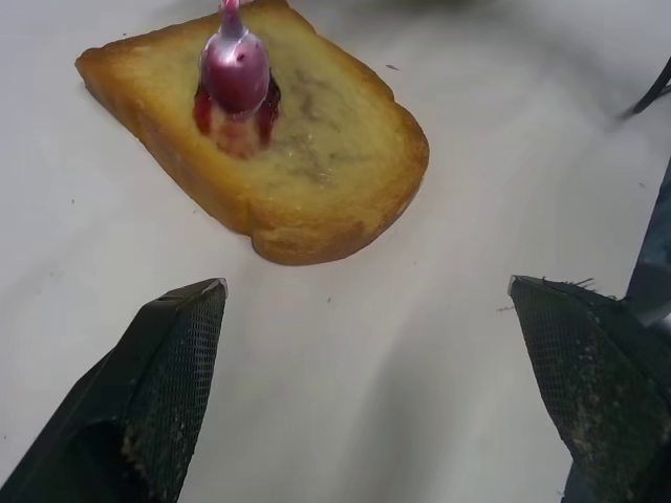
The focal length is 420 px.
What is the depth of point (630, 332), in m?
0.067
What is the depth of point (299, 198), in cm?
15.5
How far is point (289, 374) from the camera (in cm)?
13.8
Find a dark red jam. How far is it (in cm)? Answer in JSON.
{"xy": [229, 135], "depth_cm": 16.2}
